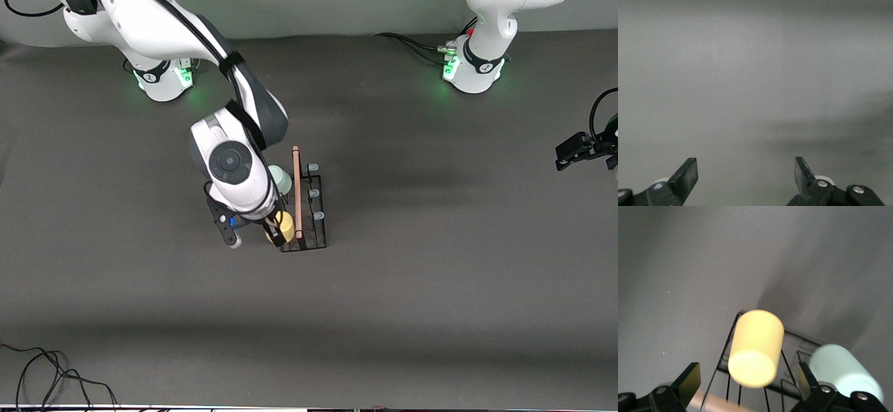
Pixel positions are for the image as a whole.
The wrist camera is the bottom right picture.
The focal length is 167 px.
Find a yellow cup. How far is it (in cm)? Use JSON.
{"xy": [757, 343], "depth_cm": 19.4}
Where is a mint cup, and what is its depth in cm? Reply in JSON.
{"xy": [841, 371], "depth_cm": 20.9}
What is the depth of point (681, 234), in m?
0.307
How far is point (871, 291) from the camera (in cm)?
33.5
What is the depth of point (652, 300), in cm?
32.9
